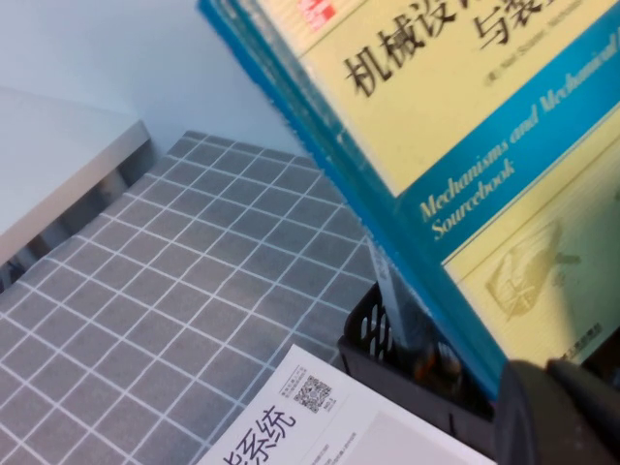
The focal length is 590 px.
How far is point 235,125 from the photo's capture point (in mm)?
726

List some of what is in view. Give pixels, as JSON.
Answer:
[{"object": "stand", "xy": [387, 359]}, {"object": "book", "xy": [465, 145]}]

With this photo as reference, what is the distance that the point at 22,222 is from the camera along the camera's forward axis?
73.1 cm

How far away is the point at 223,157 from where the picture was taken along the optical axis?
71.4 cm

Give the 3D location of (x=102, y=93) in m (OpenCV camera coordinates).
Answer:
(-0.288, -0.213, 0.829)

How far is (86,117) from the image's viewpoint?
854mm

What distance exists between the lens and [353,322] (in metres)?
0.387

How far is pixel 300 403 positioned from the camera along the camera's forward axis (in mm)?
410

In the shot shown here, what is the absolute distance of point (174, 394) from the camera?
495mm

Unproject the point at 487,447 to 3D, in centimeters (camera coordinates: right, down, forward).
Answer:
(10.6, 11.9, 34.8)

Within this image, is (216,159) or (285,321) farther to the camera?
(216,159)

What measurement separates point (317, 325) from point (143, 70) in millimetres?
425

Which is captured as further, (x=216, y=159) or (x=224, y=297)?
(x=216, y=159)

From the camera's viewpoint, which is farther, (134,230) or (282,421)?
(134,230)

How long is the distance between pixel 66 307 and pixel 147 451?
0.204 m

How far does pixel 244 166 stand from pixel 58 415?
333mm

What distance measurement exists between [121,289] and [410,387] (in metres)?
0.347

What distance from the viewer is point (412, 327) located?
0.410m
